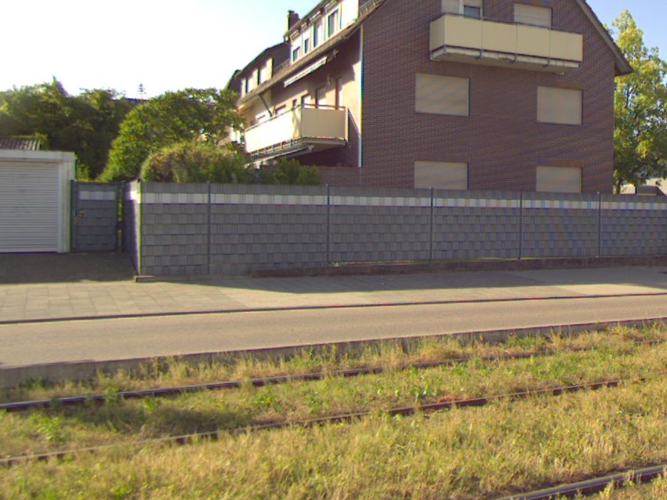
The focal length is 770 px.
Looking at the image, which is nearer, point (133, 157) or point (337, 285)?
point (337, 285)

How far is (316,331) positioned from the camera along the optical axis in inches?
386

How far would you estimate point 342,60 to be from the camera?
25.9 meters

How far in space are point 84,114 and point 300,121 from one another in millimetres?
31798

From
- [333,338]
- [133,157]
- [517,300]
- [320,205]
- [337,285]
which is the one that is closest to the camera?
[333,338]

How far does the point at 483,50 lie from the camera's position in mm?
24114

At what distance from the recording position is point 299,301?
1285 centimetres

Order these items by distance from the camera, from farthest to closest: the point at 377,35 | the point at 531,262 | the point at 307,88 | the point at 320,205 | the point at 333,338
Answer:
the point at 307,88 → the point at 377,35 → the point at 531,262 → the point at 320,205 → the point at 333,338

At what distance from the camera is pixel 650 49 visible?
154 ft

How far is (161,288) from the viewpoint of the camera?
47.8 feet

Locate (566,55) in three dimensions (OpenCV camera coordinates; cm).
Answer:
(782, -634, 2497)

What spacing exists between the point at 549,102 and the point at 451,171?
453cm

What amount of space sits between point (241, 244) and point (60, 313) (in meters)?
5.47

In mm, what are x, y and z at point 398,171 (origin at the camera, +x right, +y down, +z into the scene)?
(2118, -2427, 24818)

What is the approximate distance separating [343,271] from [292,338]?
8972mm

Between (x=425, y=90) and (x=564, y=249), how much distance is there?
8.01 meters

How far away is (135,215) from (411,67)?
1173 centimetres

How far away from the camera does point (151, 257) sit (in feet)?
53.7

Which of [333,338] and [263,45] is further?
[263,45]

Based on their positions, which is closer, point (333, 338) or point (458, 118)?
point (333, 338)

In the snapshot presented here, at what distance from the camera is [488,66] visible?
83.6 ft

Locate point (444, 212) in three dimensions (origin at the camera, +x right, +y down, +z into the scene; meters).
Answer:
(2.64, -0.86, 18.38)

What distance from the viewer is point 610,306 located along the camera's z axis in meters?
11.6
